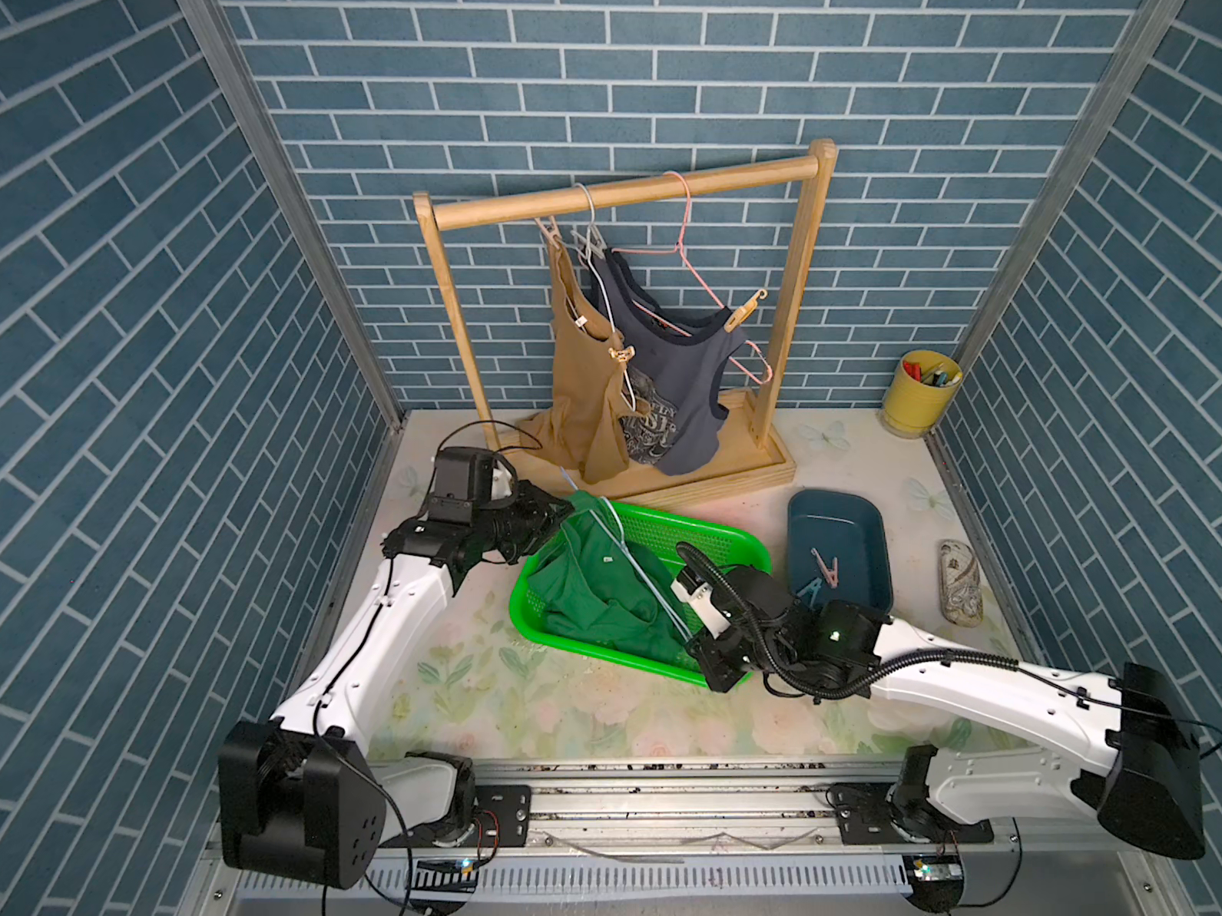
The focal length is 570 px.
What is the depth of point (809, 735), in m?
0.823
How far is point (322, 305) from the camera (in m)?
1.009
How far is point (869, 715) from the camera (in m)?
0.840
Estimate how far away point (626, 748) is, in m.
0.810
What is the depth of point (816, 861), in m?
0.724
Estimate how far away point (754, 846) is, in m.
0.730
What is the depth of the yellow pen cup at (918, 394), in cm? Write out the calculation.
Real size: about 18.3 cm
Endpoints: (897, 435), (939, 352)
Apparent size = sqrt((939 - 897)^2 + (435 - 352)^2) = 93 px
Depth = focal length * real size / apparent size = 570 * 18.3 / 93 = 112.2 cm
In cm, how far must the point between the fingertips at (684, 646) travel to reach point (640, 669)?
7.3
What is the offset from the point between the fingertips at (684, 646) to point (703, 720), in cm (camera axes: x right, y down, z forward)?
3.2, 13.2, 6.9
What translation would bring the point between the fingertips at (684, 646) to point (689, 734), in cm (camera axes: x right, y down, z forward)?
1.1, 14.6, 5.6
